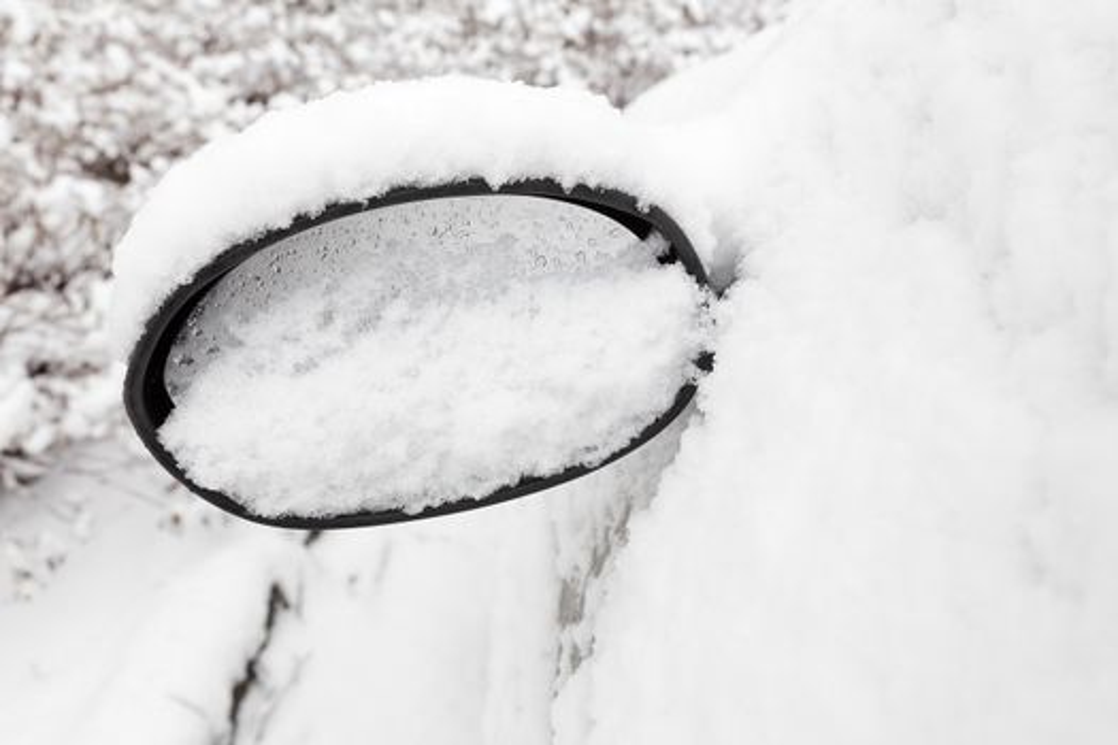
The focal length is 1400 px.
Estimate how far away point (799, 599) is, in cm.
39.2
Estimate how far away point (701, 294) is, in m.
0.464
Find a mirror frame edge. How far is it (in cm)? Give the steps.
Pixel: (205, 277)
Endpoints: (124, 405), (703, 269)
Size in the image = √((703 - 124)² + (405 - 269)²) = 595 px
Real size ≈ 18.4 cm
Depth = focal length · real size / size in the image = 1400 · 18.4 / 595 = 43.3 cm
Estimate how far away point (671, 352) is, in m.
0.469
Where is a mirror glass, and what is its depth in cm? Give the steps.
Pixel: (429, 356)
Endpoints: (173, 407), (701, 301)
Size in the image = √((701 - 173)² + (407 - 301)²) = 539 px
Real size ≈ 18.5 cm
Depth = focal length · real size / size in the image = 1400 · 18.5 / 539 = 48.1 cm
